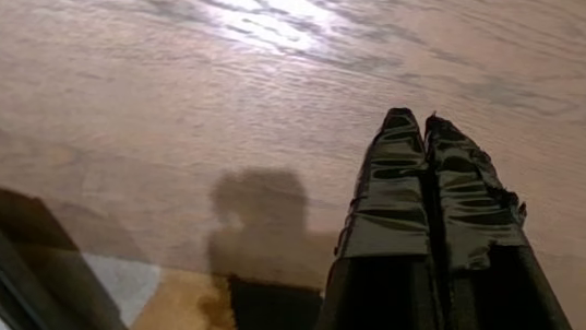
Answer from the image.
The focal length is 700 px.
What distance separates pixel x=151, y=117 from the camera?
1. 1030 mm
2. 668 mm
2

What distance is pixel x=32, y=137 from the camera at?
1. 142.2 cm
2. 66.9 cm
2

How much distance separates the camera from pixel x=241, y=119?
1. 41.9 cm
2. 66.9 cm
2

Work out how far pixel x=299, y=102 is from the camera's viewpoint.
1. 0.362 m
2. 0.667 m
2

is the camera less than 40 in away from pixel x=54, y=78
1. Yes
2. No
1

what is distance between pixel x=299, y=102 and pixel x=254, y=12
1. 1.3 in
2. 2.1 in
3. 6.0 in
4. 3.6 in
4

